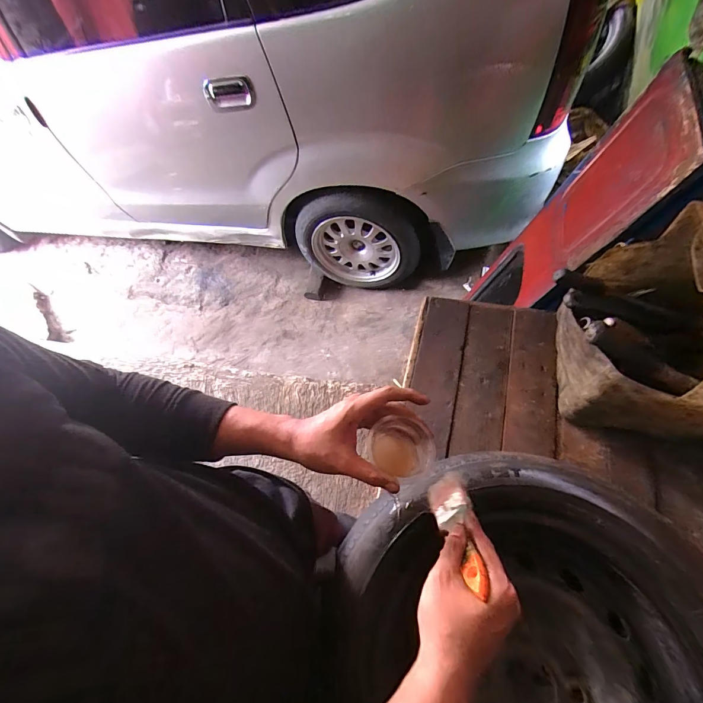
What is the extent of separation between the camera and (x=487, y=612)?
0.303m

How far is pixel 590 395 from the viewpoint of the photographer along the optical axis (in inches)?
23.47

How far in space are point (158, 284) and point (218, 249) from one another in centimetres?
36.2

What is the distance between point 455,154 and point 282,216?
2.361ft

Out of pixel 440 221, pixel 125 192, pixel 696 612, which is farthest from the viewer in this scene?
pixel 125 192

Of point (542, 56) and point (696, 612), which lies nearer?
point (696, 612)

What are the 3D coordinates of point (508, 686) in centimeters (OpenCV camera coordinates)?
(19.5, 41.7, 44.5)

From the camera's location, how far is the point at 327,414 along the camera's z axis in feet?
1.271

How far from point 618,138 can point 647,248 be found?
324 millimetres

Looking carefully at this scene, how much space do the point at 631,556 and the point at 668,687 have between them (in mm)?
137

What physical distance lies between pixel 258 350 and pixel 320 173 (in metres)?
0.828

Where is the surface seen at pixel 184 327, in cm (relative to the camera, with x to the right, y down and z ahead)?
(-84.3, -12.1, 180.6)

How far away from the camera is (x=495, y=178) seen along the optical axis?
1194mm

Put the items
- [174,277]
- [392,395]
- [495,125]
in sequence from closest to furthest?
[392,395]
[495,125]
[174,277]

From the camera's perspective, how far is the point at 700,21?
1.124 metres

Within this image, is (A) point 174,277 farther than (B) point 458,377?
Yes

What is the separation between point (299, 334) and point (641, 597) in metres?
1.464

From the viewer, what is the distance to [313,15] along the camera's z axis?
2.934 ft

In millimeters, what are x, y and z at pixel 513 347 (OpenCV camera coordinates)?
(348, -8, 769)

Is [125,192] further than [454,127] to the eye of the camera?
Yes

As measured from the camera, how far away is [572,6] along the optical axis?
0.853m

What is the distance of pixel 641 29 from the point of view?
1.699m

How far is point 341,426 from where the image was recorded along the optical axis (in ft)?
1.218
